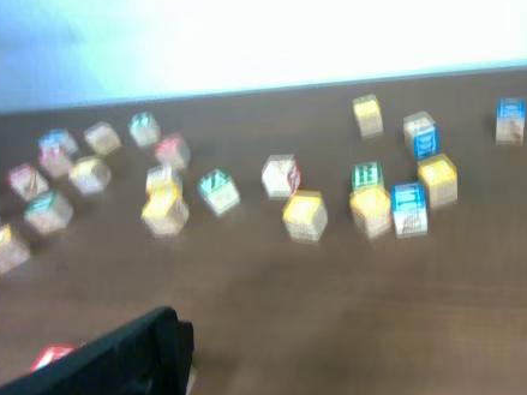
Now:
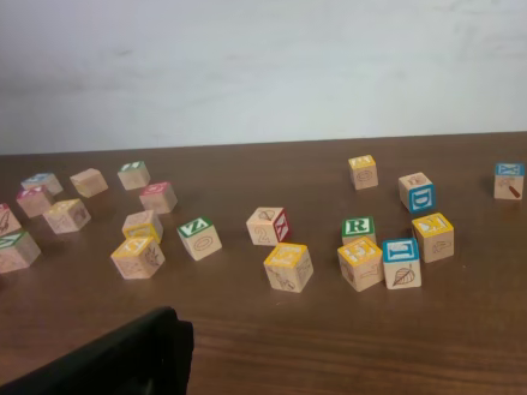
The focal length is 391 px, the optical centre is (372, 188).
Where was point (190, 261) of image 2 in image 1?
[212, 214]
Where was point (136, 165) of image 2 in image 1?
[145, 120]
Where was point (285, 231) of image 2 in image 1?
[298, 182]
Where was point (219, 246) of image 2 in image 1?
[237, 199]
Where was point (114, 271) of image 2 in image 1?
[146, 229]
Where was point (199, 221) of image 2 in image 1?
[217, 176]
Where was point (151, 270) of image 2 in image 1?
[179, 226]
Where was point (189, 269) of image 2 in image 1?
[213, 223]
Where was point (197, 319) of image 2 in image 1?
[228, 269]
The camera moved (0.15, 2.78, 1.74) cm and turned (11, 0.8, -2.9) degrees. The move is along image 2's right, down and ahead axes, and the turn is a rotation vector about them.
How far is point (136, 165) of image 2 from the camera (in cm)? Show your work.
Same point in image 1: (145, 120)
Lens distortion: small
With the camera's turn undone = (145, 120) rotated by (-11, -0.8, 2.9) degrees = (143, 184)
Disparity in y = 184 - 165 = 19 px
Pixels from centre = 184 - 188 = -4 px
Depth = (focal length · move down - pixels from centre · move ahead) / disparity = (391 · 2.78 - (-4) · 1.74) / 19 = (1086.98 - (-6.96)) / 19 = 1093.94 / 19 = 57.6 cm
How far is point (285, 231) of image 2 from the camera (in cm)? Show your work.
Same point in image 1: (298, 182)
Lens distortion: small
With the camera's turn undone = (298, 182) rotated by (-11, -0.8, 2.9) degrees = (290, 254)
Disparity in y = 254 - 231 = 23 px
Pixels from centre = 254 - 188 = 66 px
Depth = (focal length · move down - pixels from centre · move ahead) / disparity = (391 · 2.78 - 66 · 1.74) / 23 = (1086.98 - 114.84) / 23 = 972.14 / 23 = 42.3 cm
